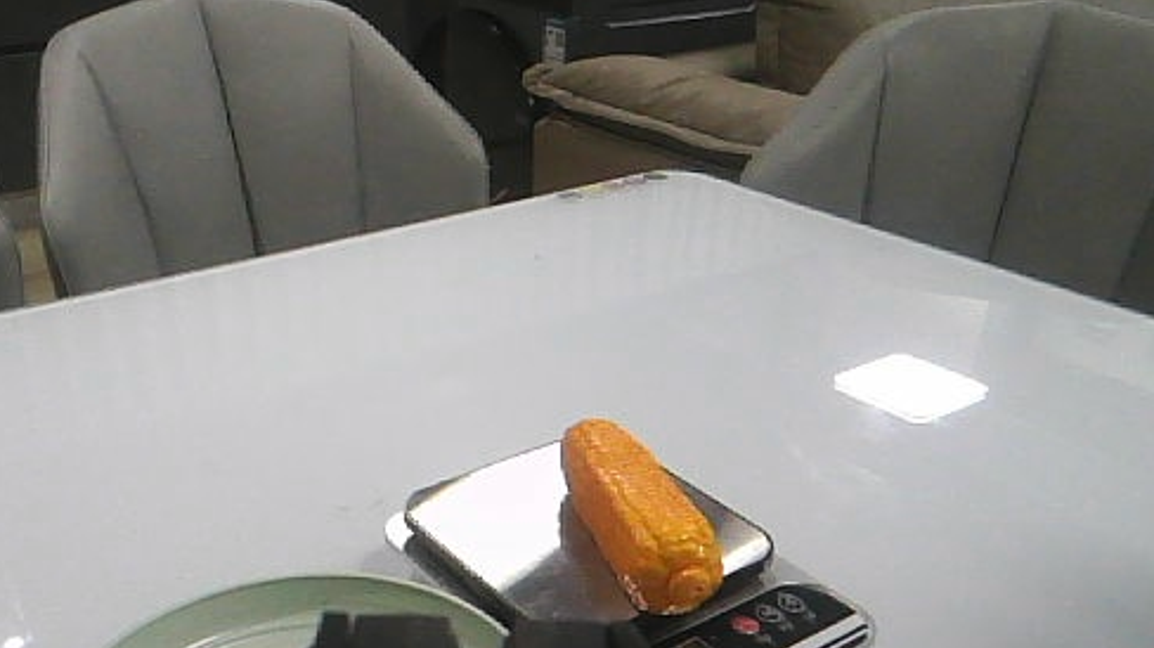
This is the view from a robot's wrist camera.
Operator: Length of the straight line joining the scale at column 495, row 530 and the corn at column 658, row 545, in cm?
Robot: 9.8 centimeters
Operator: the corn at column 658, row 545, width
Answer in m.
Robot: 0.044 meters
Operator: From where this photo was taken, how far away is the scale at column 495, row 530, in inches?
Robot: 21.6 inches
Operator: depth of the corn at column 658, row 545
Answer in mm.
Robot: 477 millimeters
